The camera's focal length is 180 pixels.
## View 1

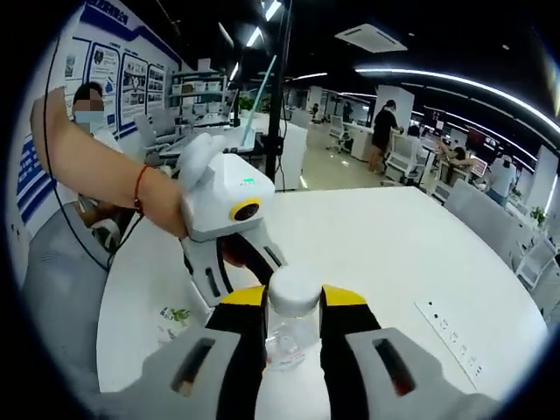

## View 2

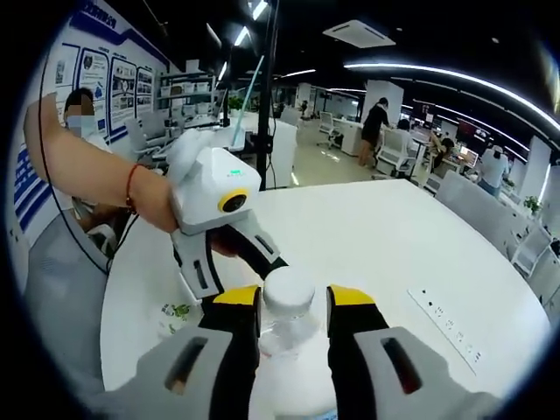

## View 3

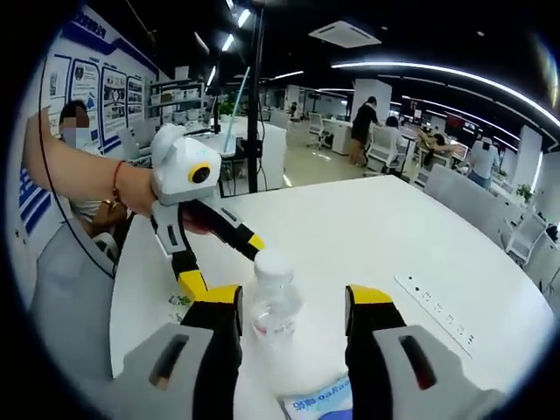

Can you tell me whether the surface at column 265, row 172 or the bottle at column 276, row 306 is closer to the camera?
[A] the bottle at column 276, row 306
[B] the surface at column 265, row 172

[A] the bottle at column 276, row 306

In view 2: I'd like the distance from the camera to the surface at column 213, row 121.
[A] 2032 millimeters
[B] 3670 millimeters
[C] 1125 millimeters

[C] 1125 millimeters

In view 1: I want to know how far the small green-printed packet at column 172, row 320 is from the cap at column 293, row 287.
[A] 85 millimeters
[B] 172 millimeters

[B] 172 millimeters

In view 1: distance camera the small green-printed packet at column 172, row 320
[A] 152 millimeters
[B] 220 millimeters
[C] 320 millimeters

[A] 152 millimeters

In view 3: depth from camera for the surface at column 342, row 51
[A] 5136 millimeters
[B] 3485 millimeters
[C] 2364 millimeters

[B] 3485 millimeters

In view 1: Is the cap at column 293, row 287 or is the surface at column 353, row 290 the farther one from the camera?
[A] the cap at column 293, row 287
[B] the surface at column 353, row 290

[B] the surface at column 353, row 290

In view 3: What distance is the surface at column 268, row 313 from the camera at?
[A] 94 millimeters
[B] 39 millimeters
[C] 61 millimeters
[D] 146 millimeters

[D] 146 millimeters

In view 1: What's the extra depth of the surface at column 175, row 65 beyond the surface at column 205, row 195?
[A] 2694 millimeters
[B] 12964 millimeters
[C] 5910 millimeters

[A] 2694 millimeters

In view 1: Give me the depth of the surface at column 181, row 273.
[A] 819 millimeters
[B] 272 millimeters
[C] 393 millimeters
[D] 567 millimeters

[B] 272 millimeters

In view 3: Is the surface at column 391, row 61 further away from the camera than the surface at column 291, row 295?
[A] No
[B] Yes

[B] Yes

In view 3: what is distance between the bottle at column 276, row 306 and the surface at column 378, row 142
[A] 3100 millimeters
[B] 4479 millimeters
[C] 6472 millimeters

[A] 3100 millimeters

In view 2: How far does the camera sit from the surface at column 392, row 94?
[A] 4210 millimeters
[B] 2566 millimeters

[A] 4210 millimeters

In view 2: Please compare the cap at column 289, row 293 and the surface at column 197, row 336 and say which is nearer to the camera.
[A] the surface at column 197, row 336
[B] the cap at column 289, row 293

[A] the surface at column 197, row 336

